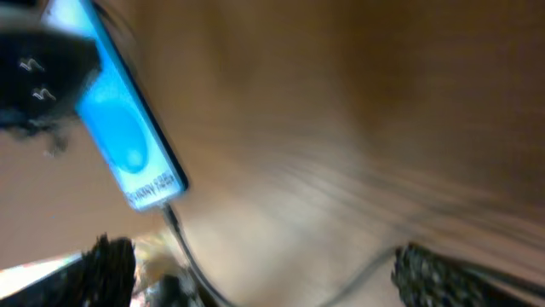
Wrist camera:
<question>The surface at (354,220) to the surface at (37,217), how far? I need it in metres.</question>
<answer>It comes to 0.894 metres.</answer>
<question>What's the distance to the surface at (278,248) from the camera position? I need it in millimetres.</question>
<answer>Its depth is about 281 millimetres.</answer>
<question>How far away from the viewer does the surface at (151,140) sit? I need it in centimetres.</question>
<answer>Roughly 17.5 centimetres.</answer>
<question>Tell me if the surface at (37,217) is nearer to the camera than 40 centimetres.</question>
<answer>No</answer>
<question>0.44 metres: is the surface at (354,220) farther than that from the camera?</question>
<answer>No</answer>
